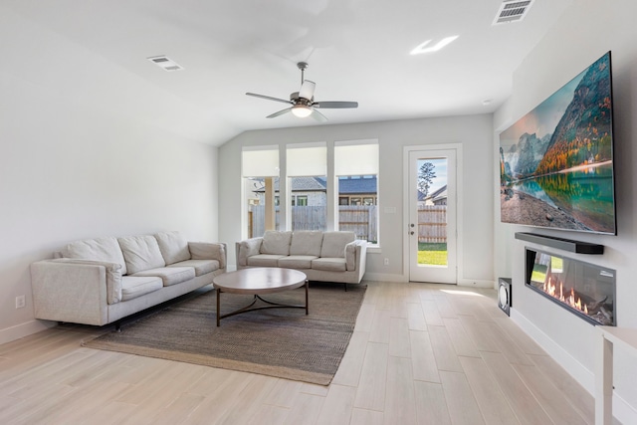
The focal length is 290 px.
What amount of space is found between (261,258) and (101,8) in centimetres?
363

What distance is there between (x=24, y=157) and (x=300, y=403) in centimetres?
352

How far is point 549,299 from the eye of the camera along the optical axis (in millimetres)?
2604

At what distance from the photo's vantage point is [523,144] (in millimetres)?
2801

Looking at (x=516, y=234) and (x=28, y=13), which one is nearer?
(x=28, y=13)

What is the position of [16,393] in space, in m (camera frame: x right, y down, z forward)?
(-2.09, 1.25, 2.02)

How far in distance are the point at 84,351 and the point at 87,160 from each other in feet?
7.36

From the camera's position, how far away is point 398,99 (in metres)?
4.26

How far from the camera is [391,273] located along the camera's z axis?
5215mm

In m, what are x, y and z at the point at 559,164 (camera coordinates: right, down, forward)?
(1.82, -0.36, 2.20)

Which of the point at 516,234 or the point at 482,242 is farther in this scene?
the point at 482,242

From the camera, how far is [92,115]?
3633mm

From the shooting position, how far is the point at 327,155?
5.55 meters

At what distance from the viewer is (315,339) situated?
2861 millimetres

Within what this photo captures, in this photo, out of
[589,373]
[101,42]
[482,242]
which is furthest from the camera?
[482,242]

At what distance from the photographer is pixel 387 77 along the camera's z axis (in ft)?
11.7

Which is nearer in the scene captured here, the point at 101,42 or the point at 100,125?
the point at 101,42

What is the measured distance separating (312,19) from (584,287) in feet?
9.89

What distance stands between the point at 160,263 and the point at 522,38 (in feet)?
16.5

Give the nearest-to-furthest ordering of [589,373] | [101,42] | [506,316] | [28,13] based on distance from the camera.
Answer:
[589,373]
[28,13]
[101,42]
[506,316]

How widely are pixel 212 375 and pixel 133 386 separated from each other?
1.76 ft

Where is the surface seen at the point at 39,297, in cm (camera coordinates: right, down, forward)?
(-286, 87, 299)

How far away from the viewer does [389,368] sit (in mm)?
2334
